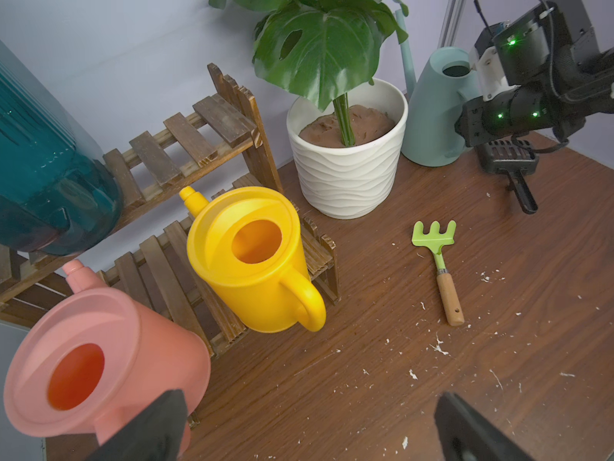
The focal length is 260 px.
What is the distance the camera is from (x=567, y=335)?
1.264ft

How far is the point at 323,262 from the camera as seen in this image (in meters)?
0.334

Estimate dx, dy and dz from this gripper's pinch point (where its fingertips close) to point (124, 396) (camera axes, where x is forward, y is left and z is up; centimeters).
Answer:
(7.8, 12.5, -5.0)

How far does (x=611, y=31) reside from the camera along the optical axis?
20.07 inches

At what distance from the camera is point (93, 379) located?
0.182 meters

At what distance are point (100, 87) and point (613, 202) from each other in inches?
36.73

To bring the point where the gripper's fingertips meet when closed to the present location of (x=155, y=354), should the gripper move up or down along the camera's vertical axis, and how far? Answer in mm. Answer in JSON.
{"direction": "down", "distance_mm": 33}

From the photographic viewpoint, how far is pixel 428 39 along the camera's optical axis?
0.693 m

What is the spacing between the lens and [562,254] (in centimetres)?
46.4

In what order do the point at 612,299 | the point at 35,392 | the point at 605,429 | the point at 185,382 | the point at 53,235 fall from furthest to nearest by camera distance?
the point at 612,299
the point at 605,429
the point at 185,382
the point at 53,235
the point at 35,392

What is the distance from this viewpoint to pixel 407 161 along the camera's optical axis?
656mm

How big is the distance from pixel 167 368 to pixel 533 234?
0.627 meters

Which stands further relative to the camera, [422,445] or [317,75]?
[422,445]

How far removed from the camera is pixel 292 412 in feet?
1.232

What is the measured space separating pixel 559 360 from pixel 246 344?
48.6 centimetres

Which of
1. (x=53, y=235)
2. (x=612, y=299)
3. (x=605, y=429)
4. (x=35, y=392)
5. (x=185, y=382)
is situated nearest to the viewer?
(x=35, y=392)

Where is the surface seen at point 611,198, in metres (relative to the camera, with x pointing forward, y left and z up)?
(0.519, -0.610, 0.059)

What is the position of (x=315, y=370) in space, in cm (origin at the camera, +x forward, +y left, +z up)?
(40.5, -1.4, -21.2)

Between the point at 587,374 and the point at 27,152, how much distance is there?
0.653 meters

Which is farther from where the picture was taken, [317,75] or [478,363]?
[478,363]

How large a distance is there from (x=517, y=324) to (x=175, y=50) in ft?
2.225

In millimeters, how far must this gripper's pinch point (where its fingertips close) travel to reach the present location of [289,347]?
366

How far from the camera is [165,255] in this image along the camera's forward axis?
1.235 feet

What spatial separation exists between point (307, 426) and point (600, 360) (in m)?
0.434

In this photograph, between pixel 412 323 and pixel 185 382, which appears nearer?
pixel 185 382

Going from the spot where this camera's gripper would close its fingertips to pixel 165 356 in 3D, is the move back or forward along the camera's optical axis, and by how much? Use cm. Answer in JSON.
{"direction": "forward", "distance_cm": 11.2}

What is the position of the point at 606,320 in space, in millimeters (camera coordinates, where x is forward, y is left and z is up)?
(391, -467, -130)
